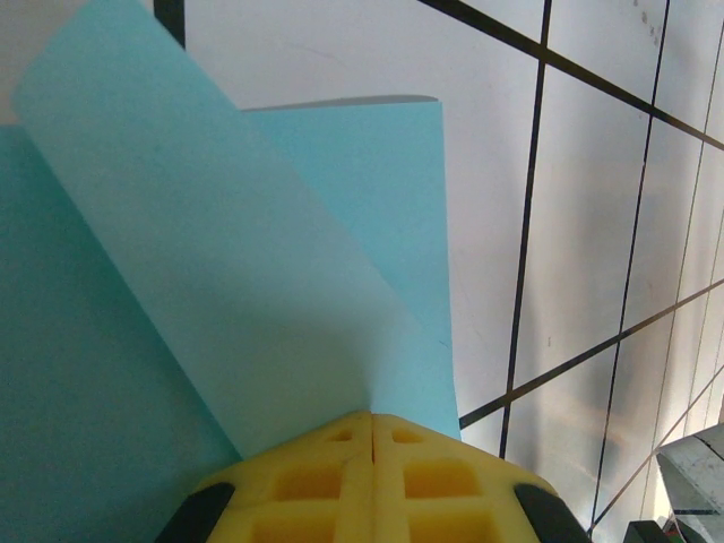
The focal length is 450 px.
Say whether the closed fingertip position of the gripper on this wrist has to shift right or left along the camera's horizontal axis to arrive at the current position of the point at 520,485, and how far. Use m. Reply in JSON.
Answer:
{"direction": "right", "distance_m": 0.022}

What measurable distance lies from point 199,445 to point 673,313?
29.6 centimetres

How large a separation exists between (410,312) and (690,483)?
78 mm

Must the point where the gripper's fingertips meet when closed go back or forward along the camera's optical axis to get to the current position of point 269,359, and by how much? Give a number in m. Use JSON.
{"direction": "back", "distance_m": 0.018}

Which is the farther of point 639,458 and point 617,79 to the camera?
point 639,458

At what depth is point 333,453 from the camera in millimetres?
74

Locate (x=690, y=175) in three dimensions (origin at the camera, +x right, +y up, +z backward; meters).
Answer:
(0.184, 0.055, -0.247)

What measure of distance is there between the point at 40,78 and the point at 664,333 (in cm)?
31.0

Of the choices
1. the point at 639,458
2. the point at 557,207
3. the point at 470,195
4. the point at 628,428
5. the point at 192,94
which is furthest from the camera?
the point at 639,458

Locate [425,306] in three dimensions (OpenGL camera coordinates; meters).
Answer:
(0.015, -0.007, -0.103)

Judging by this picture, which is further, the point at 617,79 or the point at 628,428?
the point at 628,428

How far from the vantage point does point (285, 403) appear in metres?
0.079

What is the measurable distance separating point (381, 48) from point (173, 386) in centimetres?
6.8

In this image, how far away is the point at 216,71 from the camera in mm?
63

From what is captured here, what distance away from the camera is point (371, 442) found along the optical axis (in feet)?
0.253

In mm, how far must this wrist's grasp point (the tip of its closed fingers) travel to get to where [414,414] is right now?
16

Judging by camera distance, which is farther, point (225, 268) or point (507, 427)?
point (507, 427)

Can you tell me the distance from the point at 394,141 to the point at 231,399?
56mm

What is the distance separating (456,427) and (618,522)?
0.699ft

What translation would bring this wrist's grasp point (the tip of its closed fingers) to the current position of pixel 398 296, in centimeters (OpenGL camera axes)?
(0.7, 2.9, -0.1)

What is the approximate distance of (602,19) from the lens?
0.142 m

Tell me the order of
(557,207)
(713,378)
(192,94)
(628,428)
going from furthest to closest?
1. (713,378)
2. (628,428)
3. (557,207)
4. (192,94)

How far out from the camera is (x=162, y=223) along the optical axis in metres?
0.061

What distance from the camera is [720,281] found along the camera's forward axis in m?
0.364

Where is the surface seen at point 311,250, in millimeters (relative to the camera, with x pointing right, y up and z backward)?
(-8, 4, -78)

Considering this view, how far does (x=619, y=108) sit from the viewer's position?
163 mm

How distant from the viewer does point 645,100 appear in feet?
0.588
